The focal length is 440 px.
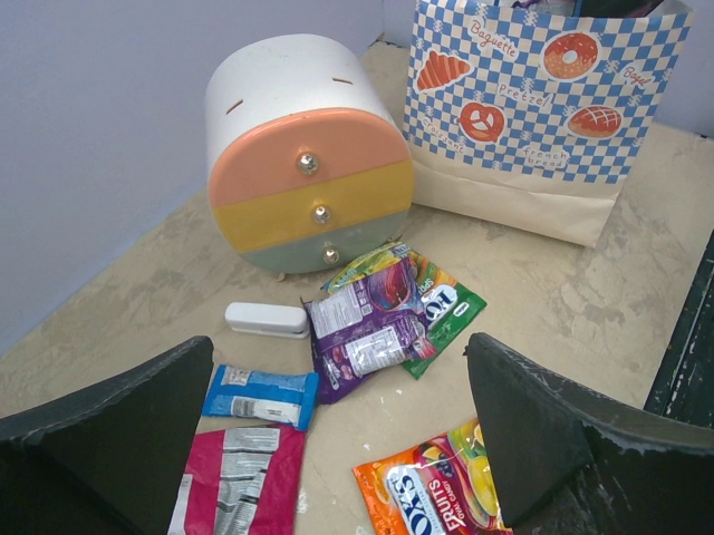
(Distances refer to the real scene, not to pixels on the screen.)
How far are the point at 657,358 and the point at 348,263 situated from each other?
0.390 meters

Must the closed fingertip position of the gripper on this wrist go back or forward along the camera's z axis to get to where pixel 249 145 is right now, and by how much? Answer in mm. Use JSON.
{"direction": "forward", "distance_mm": 262}

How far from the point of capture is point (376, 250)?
58.0 centimetres

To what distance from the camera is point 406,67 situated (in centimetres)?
86.2

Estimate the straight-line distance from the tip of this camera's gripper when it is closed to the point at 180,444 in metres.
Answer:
0.056

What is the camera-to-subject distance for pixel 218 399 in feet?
1.665

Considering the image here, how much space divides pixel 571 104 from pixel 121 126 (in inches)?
22.65

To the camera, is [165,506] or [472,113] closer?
[165,506]

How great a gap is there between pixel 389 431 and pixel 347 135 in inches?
12.62

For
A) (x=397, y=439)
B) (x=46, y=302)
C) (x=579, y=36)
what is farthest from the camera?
(x=46, y=302)

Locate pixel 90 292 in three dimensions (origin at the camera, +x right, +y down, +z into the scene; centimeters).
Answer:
(-39.9, 3.1, 63.1)

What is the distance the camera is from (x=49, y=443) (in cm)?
7.0

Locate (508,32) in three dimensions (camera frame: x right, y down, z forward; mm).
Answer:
(139, -227, 410)

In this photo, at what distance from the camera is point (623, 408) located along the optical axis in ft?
0.273

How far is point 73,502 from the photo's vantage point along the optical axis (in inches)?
2.97

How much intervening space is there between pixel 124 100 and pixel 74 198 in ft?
0.499

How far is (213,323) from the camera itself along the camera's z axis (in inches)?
22.86

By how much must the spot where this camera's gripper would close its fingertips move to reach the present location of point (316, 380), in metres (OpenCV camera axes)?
(-0.045, 0.100, 0.348)

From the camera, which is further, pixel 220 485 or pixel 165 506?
pixel 220 485

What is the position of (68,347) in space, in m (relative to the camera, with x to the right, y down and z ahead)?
(-0.399, 0.103, 0.582)

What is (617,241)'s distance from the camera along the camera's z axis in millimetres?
597

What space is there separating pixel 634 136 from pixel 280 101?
368mm

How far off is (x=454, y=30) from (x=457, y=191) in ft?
0.649

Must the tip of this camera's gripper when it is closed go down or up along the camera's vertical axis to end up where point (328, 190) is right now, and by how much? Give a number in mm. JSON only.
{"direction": "up", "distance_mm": 114}

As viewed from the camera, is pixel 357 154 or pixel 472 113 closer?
pixel 357 154

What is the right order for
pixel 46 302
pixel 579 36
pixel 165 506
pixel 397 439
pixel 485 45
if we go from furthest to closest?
pixel 46 302 > pixel 397 439 > pixel 485 45 > pixel 579 36 > pixel 165 506

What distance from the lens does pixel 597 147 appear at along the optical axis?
46.7 cm
